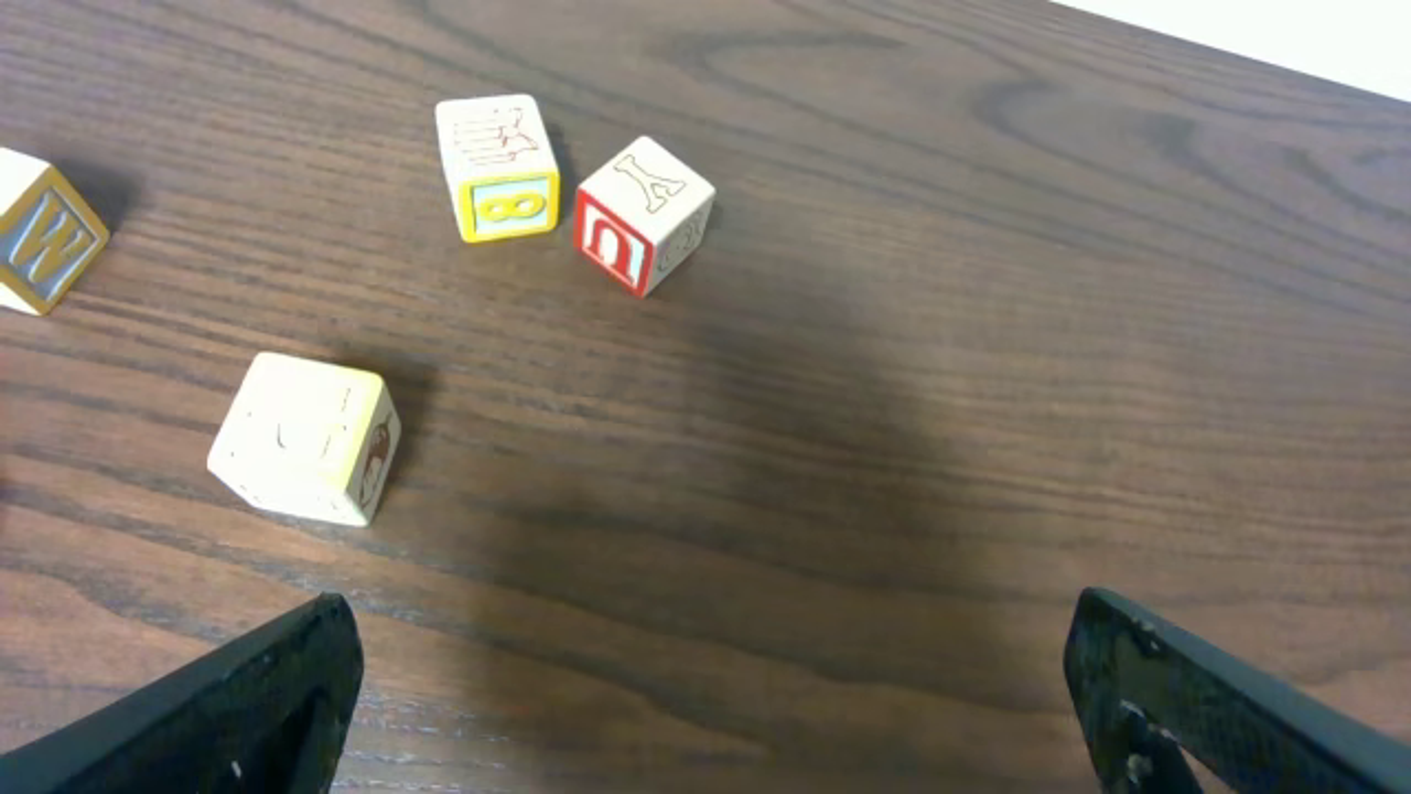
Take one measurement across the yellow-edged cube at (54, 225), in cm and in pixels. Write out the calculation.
Actual size ≈ 3.6 cm
Opposite edges: (54, 168), (54, 305)
Size in pixels = 305 - 168 = 137 px
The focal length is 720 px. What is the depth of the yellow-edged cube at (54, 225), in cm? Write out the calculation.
Distance from the camera = focal length × actual size / size in pixels = 720 × 3.6 / 137 = 18.9 cm
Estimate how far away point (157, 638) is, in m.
0.16
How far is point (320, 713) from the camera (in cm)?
9.0
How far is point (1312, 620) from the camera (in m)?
0.23
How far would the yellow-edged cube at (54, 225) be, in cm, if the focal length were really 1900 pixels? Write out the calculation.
Distance from the camera = focal length × actual size / size in pixels = 1900 × 3.6 / 137 = 49.9 cm
